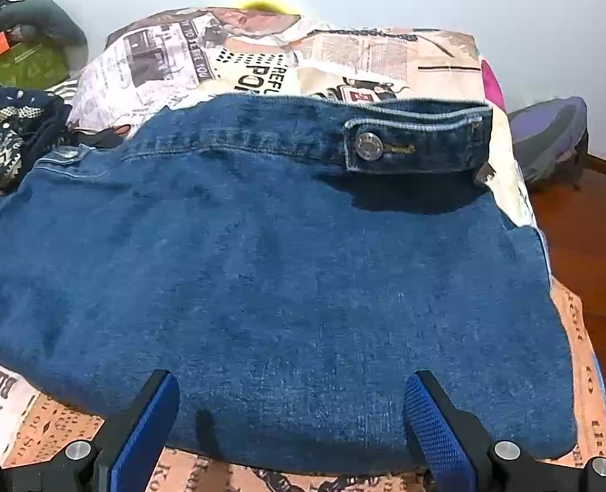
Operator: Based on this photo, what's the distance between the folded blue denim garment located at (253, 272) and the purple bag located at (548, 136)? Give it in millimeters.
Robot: 1275 millimeters
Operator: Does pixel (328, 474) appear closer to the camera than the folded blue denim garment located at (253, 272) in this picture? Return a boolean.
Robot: true
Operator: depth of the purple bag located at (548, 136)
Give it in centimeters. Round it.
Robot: 102 centimeters
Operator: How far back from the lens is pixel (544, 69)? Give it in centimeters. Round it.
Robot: 107 centimeters
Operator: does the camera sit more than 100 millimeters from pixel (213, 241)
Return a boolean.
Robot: true
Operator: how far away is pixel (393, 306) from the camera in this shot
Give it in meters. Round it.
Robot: 0.17 meters
